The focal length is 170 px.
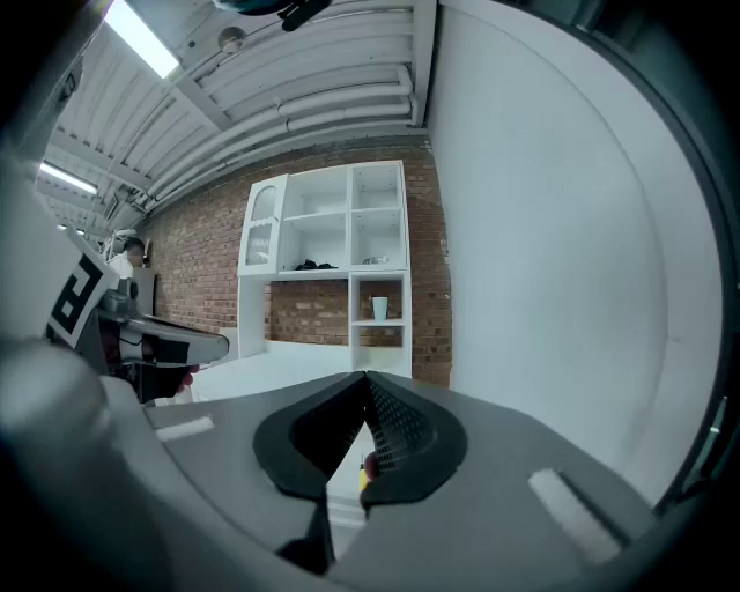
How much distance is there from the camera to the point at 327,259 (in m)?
1.14

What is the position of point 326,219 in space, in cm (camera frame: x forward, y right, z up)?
(95.6, -25.2, 42.9)

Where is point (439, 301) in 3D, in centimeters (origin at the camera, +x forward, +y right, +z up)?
(112.6, 46.8, -5.6)

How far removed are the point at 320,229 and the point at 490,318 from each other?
1089mm

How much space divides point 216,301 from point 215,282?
7.11 inches

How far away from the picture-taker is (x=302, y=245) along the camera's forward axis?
1161mm

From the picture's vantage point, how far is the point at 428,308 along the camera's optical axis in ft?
3.71

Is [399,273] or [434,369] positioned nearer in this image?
[399,273]

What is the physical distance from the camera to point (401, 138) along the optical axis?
1.25 m

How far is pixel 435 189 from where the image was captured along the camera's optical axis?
118.4 cm

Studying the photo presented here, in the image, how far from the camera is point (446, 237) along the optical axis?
3.765 ft

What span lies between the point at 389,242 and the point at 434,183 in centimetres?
65.5

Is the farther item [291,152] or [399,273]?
[291,152]

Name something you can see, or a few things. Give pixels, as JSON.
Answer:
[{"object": "yellow screwdriver", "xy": [362, 473]}]

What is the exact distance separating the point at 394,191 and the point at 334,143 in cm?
86.9

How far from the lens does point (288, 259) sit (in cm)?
101.3

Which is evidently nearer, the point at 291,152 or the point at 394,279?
the point at 394,279

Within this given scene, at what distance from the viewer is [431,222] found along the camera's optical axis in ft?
3.83
